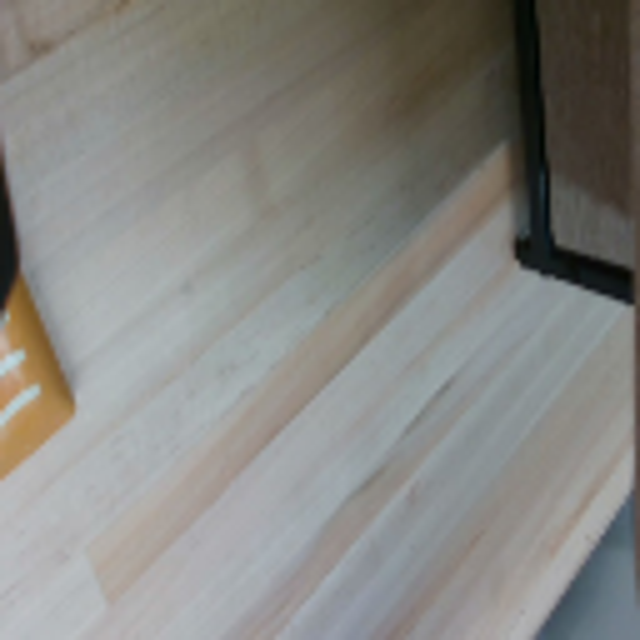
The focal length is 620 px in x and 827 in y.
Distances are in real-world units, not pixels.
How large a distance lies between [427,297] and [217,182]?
7.78 inches

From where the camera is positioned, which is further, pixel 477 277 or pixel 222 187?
pixel 477 277

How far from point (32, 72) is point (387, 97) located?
229 millimetres

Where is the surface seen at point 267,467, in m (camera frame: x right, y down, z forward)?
(-0.037, 0.076, 0.422)

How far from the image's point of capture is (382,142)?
436mm

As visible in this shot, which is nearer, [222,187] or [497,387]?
[222,187]

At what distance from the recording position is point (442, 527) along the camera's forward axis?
1.803 feet

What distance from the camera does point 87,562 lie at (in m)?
0.36

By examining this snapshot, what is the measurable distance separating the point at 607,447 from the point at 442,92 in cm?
41.1

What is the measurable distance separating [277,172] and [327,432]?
0.15 metres

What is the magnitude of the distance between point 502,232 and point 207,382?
284mm

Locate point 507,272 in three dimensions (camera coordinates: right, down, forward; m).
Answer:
(0.164, -0.030, 0.546)

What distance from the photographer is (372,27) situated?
41.4cm

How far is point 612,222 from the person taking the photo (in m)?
0.47

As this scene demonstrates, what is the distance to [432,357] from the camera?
50.6 centimetres

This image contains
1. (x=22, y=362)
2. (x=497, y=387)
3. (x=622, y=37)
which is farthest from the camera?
(x=497, y=387)

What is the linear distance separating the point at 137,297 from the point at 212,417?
0.255 ft

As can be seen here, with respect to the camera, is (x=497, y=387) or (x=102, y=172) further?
(x=497, y=387)

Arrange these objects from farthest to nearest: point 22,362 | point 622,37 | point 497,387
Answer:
1. point 497,387
2. point 622,37
3. point 22,362

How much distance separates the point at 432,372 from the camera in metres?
0.51

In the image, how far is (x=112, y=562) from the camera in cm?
36.6

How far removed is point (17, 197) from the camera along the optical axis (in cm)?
30.5

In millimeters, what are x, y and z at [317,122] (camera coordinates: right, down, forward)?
(-2, -95, 400)
